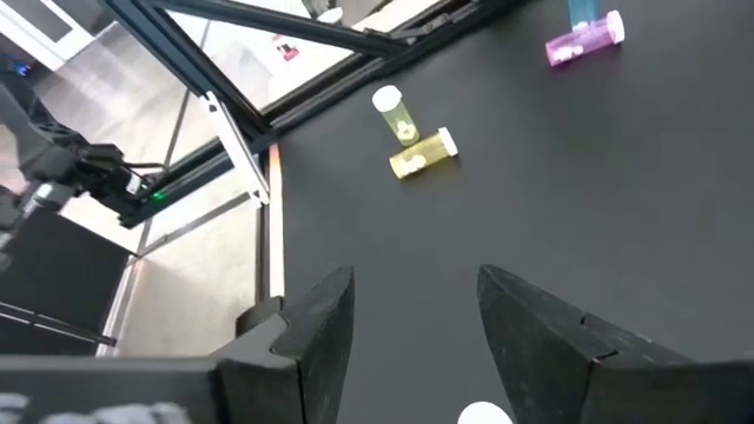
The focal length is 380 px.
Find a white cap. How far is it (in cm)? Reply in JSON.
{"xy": [385, 99], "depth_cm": 36.9}
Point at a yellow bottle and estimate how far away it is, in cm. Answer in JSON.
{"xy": [436, 147], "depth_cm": 36.2}
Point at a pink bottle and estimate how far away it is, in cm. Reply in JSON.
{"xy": [597, 34], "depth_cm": 34.3}
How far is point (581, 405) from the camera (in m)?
0.060
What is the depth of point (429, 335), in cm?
28.4
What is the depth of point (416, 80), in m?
0.460
